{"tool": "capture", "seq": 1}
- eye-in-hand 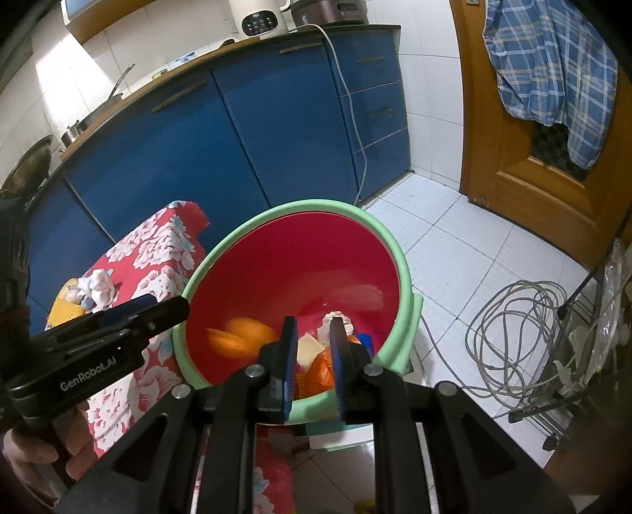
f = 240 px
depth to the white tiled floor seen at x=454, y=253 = 799 millimeters
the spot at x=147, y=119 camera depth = 414 millimeters
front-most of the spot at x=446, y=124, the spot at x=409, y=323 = The spot at x=409, y=323
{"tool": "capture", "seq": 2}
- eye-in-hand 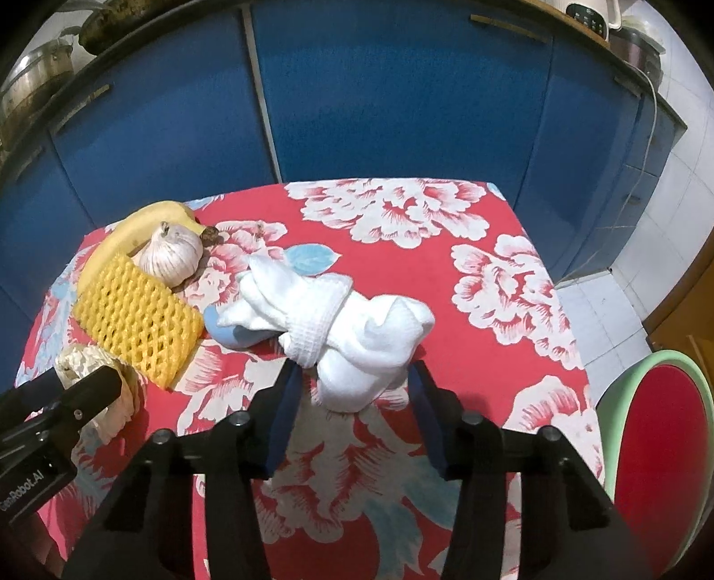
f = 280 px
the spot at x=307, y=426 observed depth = 115 millimeters
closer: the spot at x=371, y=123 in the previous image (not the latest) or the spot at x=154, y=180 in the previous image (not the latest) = The spot at x=154, y=180 in the previous image (not the latest)
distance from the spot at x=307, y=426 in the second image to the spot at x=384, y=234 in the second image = 137 millimeters
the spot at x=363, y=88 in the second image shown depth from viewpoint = 300 millimeters
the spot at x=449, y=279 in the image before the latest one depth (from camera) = 743 millimeters
